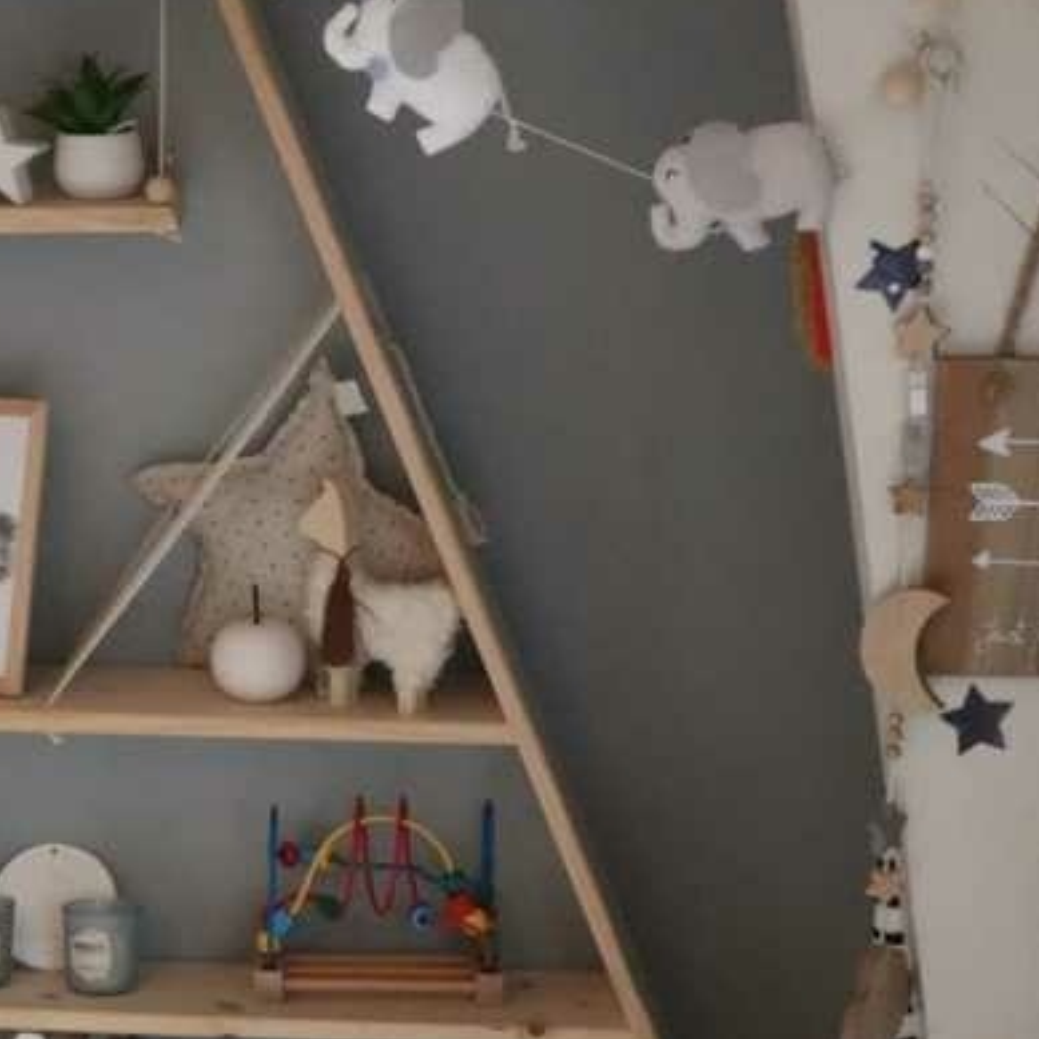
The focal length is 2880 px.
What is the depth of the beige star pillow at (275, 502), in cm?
257.4
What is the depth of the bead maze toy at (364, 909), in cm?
263.5
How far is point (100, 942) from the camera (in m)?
2.576
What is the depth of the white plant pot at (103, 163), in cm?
247.1
